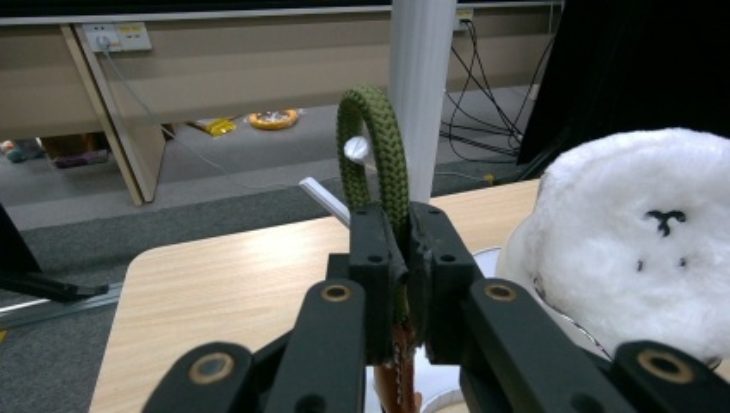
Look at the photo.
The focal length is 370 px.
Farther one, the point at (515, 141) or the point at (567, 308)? The more distant is the point at (515, 141).
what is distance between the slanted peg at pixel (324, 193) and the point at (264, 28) My estimate is 4.3 ft.
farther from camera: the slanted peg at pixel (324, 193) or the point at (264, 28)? The point at (264, 28) is further away.
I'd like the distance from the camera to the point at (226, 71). I'd say 4.4 ft.
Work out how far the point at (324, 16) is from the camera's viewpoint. I'd say 4.3 ft.
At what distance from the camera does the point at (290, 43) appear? It's roughly 4.4 ft from the lens.
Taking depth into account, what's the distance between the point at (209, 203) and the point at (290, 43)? Roughly 2.3 ft in a straight line.
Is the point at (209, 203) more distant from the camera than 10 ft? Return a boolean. false
